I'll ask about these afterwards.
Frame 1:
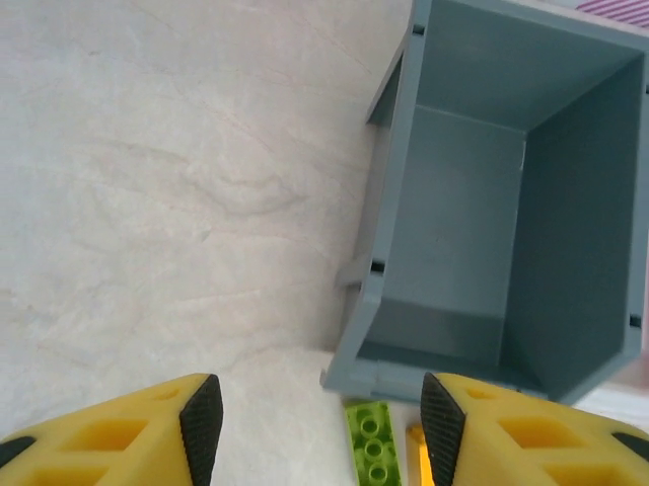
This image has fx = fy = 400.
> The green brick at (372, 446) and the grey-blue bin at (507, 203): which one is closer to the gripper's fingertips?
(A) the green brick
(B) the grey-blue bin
(A)
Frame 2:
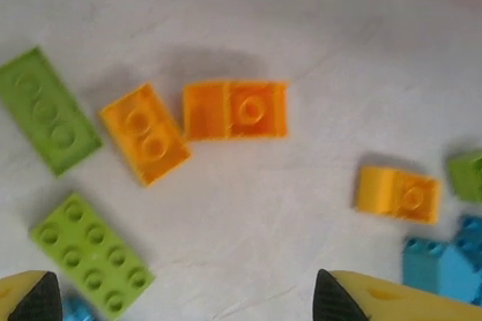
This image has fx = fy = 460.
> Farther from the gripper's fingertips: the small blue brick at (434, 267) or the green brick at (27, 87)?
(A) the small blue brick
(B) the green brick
(A)
